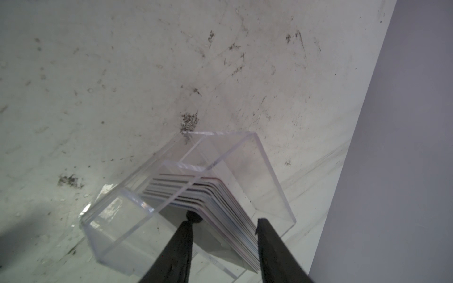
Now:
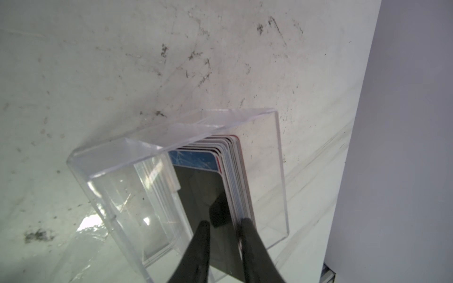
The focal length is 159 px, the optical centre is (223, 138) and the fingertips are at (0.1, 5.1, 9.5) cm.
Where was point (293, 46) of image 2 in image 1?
[311, 61]
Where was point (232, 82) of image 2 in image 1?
[259, 79]
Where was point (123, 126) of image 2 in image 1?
[166, 95]
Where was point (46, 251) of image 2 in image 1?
[73, 199]
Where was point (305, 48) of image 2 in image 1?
[320, 64]
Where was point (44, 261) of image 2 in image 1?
[69, 208]
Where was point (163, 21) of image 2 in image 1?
[215, 11]
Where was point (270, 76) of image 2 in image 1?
[290, 82]
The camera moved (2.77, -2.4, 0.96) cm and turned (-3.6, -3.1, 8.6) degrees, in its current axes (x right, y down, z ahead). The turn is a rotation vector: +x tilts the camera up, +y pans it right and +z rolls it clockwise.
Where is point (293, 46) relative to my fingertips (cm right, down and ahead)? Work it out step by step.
In image 1: (311, 61)
Lens distortion: small
Without the rotation = (311, 61) rotated by (3.6, 3.1, -8.6) degrees = (312, 32)
Parallax in x = 312 − 293 = 19 px
Pixels from centre = 312 − 223 = 89 px
Depth = (focal length × move right − pixels from centre × move ahead) / parallax = (159 × 2.77 − 89 × 0.96) / 19 = (440.43 − 85.44) / 19 = 354.99 / 19 = 18.7 cm
Right of the camera ≈ 8.3 cm
Down from the camera ≈ -10.0 cm
Offset = (right, down, depth) − fingertips = (8.3, -10.0, 18.7) − (0.1, 5.1, 9.5) = (8.2, -15.1, 9.2) cm
Would the fingertips close on that exact spot? no
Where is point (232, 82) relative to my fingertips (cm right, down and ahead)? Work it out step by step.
In image 1: (259, 79)
Lens distortion: small
Without the rotation = (259, 79) rotated by (3.6, 3.1, -8.6) degrees = (259, 61)
Parallax in x = 259 − 232 = 27 px
Pixels from centre = 259 − 223 = 36 px
Depth = (focal length × move right − pixels from centre × move ahead) / parallax = (159 × 2.77 − 36 × 0.96) / 27 = (440.43 − 34.56) / 27 = 405.87 / 27 = 15.0 cm
Right of the camera ≈ 0.9 cm
Down from the camera ≈ -4.9 cm
Offset = (right, down, depth) − fingertips = (0.9, -4.9, 15.0) − (0.1, 5.1, 9.5) = (0.8, -10.0, 5.5) cm
Would the fingertips close on that exact spot? no
